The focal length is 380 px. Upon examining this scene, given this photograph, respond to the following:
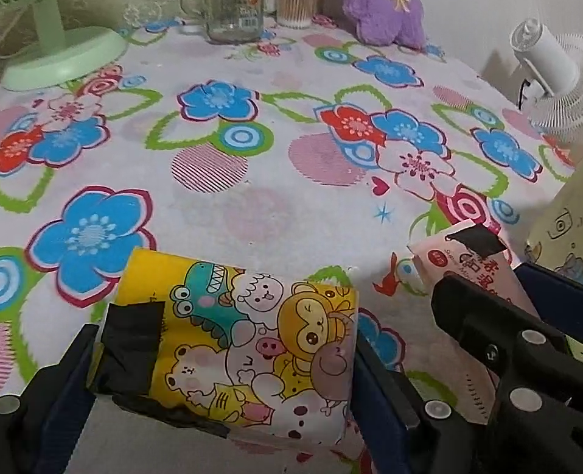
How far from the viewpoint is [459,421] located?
2.81 inches

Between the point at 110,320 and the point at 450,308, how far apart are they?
0.346 ft

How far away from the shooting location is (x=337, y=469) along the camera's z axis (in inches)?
5.40

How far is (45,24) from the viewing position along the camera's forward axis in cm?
32.3

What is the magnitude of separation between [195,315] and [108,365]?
29 millimetres

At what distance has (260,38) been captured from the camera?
43.8 centimetres

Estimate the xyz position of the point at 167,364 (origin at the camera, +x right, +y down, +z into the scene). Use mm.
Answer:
(-32, 35, 93)

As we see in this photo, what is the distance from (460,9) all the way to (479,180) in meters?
0.569

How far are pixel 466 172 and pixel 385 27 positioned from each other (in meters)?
0.287

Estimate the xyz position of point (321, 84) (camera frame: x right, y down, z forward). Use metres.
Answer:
(0.035, -0.152, 0.358)

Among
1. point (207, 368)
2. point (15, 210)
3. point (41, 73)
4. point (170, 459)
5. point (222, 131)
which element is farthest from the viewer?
point (41, 73)

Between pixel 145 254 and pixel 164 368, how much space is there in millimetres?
38

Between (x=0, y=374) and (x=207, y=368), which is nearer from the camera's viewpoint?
(x=207, y=368)

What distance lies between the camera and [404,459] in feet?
0.221

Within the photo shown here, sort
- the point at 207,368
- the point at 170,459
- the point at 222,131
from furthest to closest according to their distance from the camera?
the point at 222,131 > the point at 170,459 > the point at 207,368

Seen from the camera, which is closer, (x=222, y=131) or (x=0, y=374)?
(x=0, y=374)

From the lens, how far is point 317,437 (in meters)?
0.087

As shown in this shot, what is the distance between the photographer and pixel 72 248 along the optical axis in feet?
0.635

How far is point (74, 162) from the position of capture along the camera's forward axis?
245 millimetres

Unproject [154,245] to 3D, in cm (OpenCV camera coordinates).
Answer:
(-7.8, 0.5, 20.3)

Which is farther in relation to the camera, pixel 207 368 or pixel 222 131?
pixel 222 131

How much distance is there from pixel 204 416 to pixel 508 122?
1.433 ft

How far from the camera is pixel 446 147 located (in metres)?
0.309
